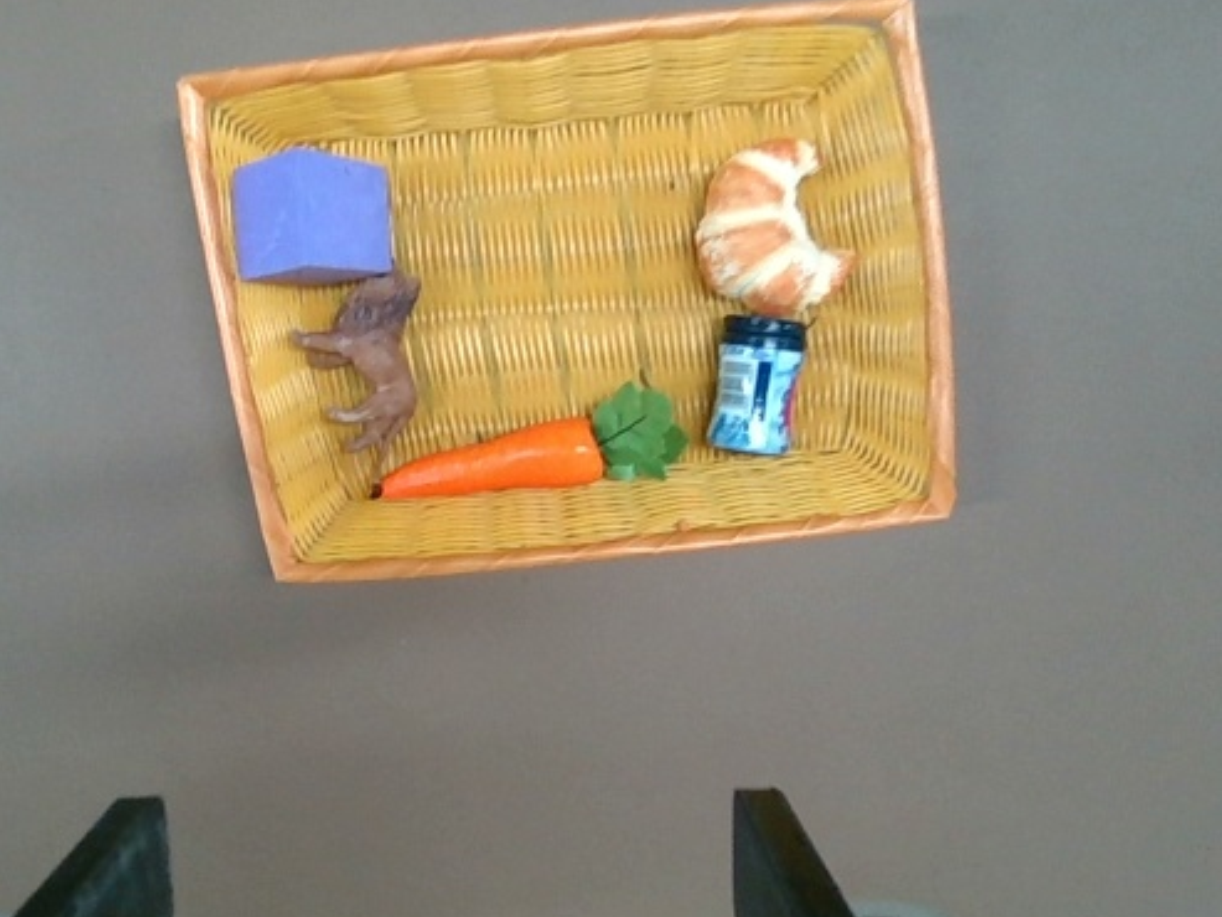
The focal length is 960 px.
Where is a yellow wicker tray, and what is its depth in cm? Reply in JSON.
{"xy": [549, 157], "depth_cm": 57.0}
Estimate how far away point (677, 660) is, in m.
0.608
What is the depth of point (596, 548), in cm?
54.5
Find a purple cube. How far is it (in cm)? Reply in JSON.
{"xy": [311, 211], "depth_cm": 49.3}
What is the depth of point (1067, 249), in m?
0.571
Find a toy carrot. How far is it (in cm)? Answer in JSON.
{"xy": [625, 439], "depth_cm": 56.3}
